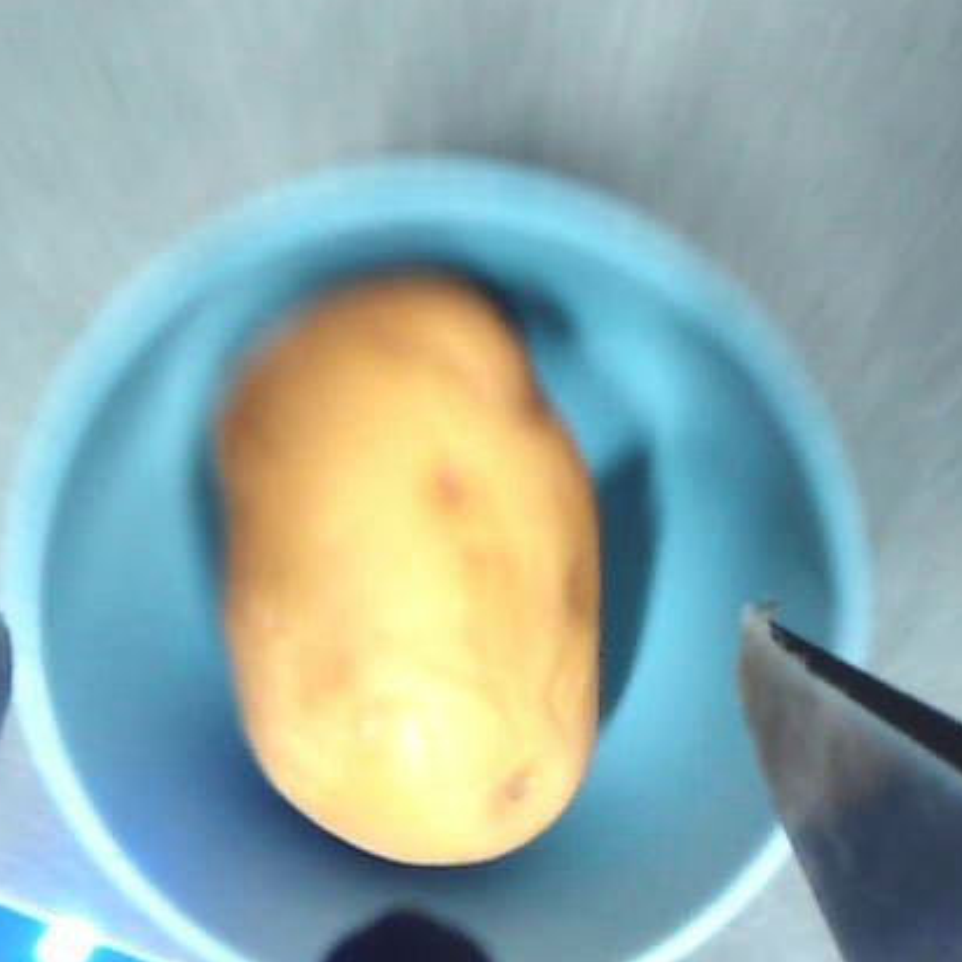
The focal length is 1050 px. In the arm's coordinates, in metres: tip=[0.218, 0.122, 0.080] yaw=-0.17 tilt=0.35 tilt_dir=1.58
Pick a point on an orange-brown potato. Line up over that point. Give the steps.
Orange-brown potato: pixel (413, 560)
Spot straight below the gripper: (396, 623)
Error right in the image ≈ 0.002 m
Error up in the image ≈ 0.008 m
Image right, in the arm's axes = (cos(yaw), sin(yaw)) = (cos(-0.17), sin(-0.17)) = (0.986, -0.169)
Image up, in the arm's axes = (-sin(yaw), cos(yaw)) = (0.169, 0.986)
Move = error right × image right + error up × image up = 0.002 × (0.986, -0.169) + 0.008 × (0.169, 0.986) = (0.003, 0.008) m
Target = tip + move = (0.218, 0.122) + (0.003, 0.008) = (0.221, 0.130) m
Length of the move = √(0.003² + 0.008²) = 0.009 m
Lined up before the move (within 0.02 m)? 0.009 < 0.02, so yes
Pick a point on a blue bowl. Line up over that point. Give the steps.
Blue bowl: pixel (106, 488)
Spot straight below the gripper: (396, 623)
Error right in the image ≈ -0.049 m
Error up in the image ≈ 0.016 m
Image right, in the arm's axes = (cos(yaw), sin(yaw)) = (cos(-0.17), sin(-0.17)) = (0.986, -0.169)
Image up, in the arm's axes = (-sin(yaw), cos(yaw)) = (0.169, 0.986)
Move = error right × image right + error up × image up = -0.049 × (0.986, -0.169) + 0.016 × (0.169, 0.986) = (-0.046, 0.024) m
Target = tip + move = (0.218, 0.122) + (-0.046, 0.024) = (0.172, 0.146) m
Length of the move = √((-0.046)² + 0.024²) = 0.052 m
Lined up before the move (within 0.02 m)? 0.052 ≥ 0.02, so no
